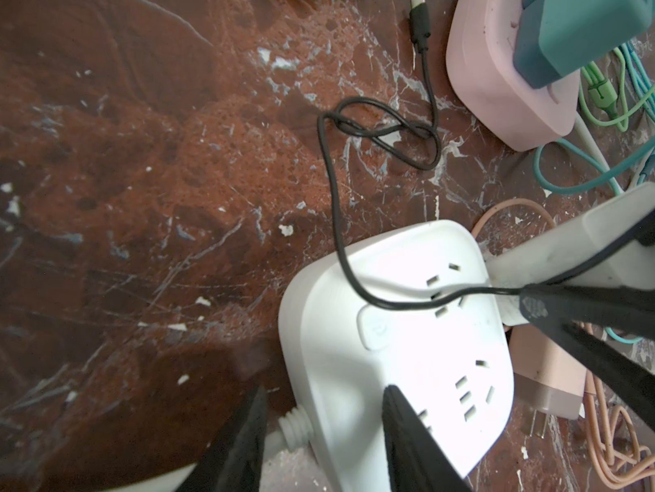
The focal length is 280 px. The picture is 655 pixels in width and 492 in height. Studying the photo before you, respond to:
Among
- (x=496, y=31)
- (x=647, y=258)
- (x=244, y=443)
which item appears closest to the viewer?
(x=244, y=443)

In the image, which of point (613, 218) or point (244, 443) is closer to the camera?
point (244, 443)

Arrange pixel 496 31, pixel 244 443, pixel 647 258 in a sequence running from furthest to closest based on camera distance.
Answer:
pixel 496 31
pixel 647 258
pixel 244 443

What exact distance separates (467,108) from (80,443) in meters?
0.24

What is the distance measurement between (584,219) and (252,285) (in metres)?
0.13

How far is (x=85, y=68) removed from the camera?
92 millimetres

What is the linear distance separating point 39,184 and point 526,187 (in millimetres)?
268

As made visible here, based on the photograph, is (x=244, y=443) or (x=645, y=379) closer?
(x=244, y=443)

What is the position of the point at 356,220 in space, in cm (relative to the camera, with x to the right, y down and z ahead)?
(1.4, -1.2, 13.6)

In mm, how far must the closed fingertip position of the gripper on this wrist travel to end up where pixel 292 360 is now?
17

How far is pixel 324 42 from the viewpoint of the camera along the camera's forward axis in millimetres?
137

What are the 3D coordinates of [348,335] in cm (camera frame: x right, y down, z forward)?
(0.7, 2.8, 9.5)

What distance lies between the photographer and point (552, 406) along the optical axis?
15.3 centimetres

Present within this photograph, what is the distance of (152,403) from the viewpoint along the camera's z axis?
93 millimetres

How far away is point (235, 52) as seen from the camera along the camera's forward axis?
0.12 meters

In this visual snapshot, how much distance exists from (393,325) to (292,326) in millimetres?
37

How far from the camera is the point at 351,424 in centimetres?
9.2

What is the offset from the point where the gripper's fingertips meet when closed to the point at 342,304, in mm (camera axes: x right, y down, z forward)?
(7, -32, 1)

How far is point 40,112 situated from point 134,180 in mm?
31

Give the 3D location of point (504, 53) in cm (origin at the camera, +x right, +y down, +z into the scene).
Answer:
(9.7, -9.9, 15.3)

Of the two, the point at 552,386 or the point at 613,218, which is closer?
the point at 613,218

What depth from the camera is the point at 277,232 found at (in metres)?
0.12

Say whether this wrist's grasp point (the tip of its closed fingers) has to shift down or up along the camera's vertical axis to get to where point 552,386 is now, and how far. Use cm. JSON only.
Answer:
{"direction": "down", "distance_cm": 2.1}

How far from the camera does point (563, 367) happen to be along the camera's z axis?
15.6 centimetres

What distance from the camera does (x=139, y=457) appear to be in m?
0.09

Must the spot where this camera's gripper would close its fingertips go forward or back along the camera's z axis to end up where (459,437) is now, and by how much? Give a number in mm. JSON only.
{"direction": "forward", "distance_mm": 19}

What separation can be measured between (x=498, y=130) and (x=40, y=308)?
0.793ft
